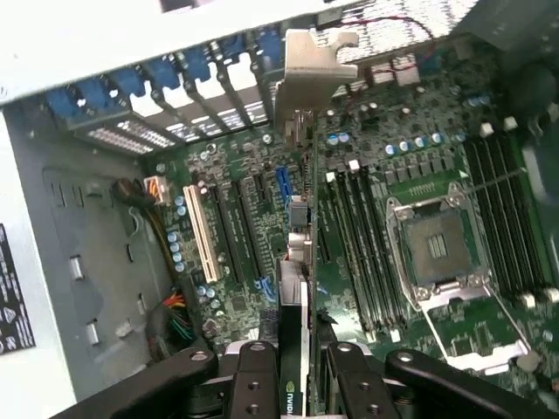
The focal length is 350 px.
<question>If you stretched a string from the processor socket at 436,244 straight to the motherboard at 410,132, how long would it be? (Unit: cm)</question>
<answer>About 10.2cm</answer>
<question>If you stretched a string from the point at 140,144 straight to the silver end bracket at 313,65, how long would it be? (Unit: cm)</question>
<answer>About 20.5cm</answer>
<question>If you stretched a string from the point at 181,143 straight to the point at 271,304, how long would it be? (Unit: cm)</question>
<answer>About 16.4cm</answer>
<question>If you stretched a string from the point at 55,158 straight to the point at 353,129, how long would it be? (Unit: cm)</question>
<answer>About 22.7cm</answer>
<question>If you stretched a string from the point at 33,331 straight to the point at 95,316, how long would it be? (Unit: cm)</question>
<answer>About 3.5cm</answer>
